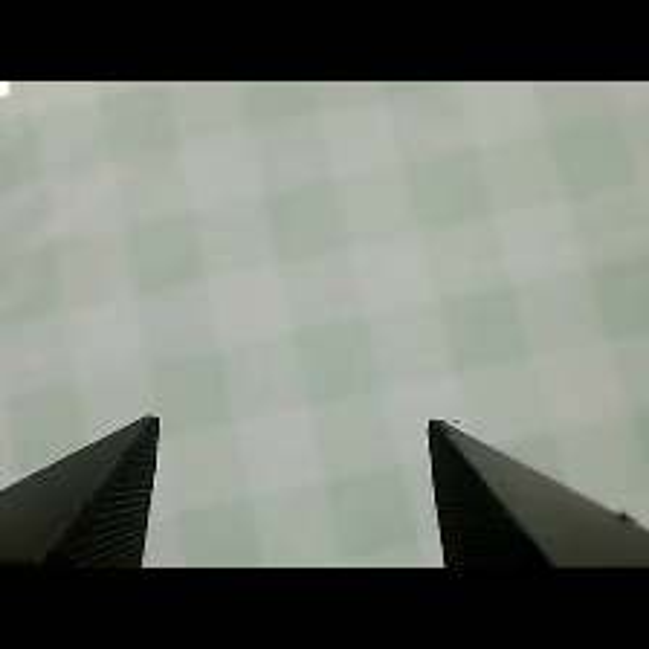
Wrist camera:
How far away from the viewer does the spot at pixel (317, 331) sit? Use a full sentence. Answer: The distance between the camera and the spot at pixel (317, 331) comes out to 36.6 centimeters.
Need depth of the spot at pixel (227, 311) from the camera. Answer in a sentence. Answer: Relative to the camera, the spot at pixel (227, 311) sits at a depth of 37.0 centimeters.
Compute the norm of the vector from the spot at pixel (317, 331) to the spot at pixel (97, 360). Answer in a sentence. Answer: From the spot at pixel (317, 331) to the spot at pixel (97, 360) it is 11.8 centimeters.
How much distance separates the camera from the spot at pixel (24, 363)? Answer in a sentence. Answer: From the lens, the spot at pixel (24, 363) is about 37.3 centimeters away.
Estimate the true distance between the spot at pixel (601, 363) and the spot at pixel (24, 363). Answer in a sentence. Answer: Measured point to point, the spot at pixel (601, 363) and the spot at pixel (24, 363) are 30.1 centimeters apart.
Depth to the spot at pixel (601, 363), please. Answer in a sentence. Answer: The spot at pixel (601, 363) is at a depth of 35.3 centimeters.
